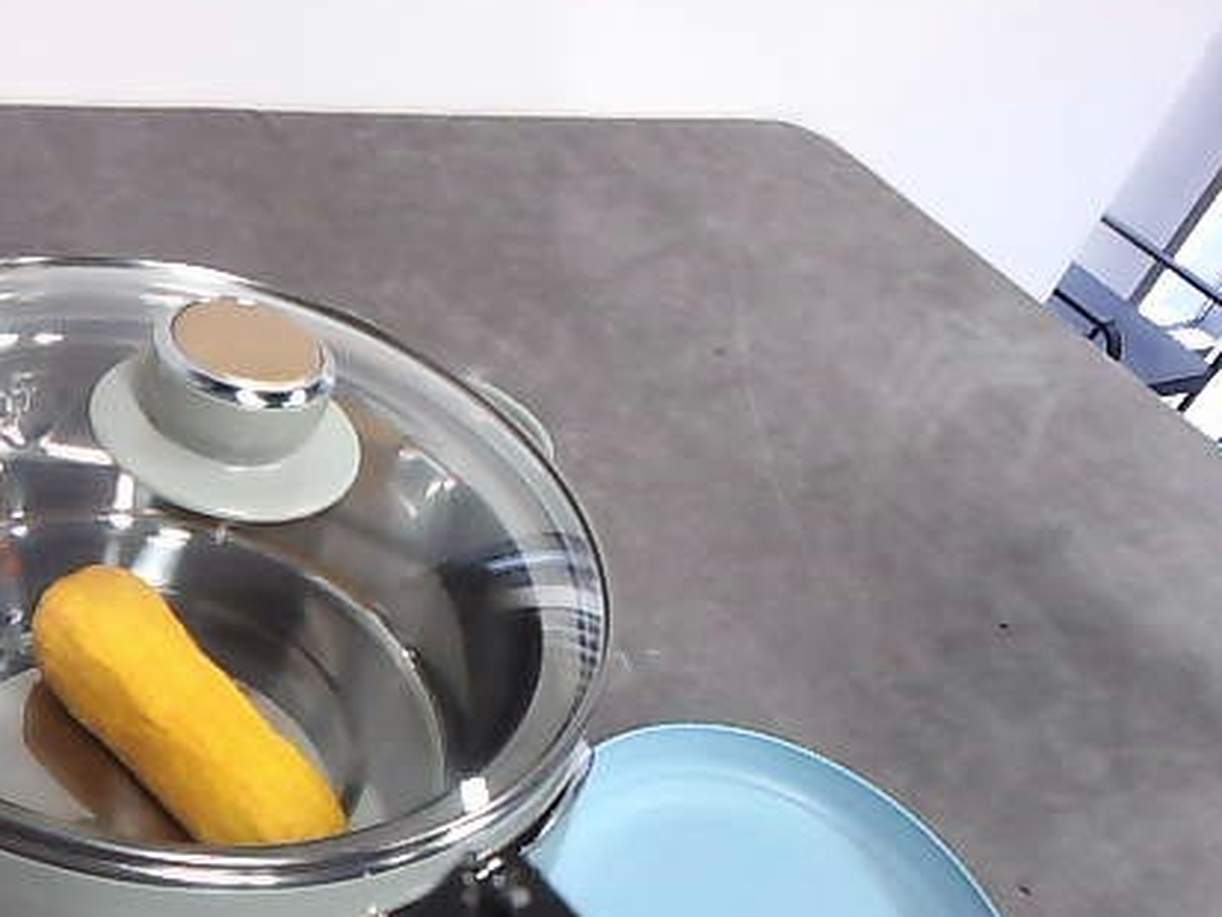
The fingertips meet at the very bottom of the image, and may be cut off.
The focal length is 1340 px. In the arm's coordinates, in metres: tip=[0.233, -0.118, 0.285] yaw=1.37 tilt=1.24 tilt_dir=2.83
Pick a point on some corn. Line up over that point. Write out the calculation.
Corn: pixel (190, 708)
Going straight down, the gripper lands: below the picture
Error right in the picture ≈ -0.037 m
Error up in the picture ≈ 0.188 m
Picture right, in the arm's axes = (cos(yaw), sin(yaw)) = (cos(1.37), sin(1.37)) = (0.199, 0.980)
Picture up, in the arm's axes = (-sin(yaw), cos(yaw)) = (-0.980, 0.199)
Move = error right × picture right + error up × picture up = -0.037 × (0.199, 0.980) + 0.188 × (-0.980, 0.199) = (-0.192, 0.001) m
Target = tip + move = (0.233, -0.118) + (-0.192, 0.001) = (0.041, -0.117) m
Distance to move = √((-0.192)² + 0.001²) = 0.192 m
Lined up to begin with (within 0.02 m)? 0.192 ≥ 0.02, so no
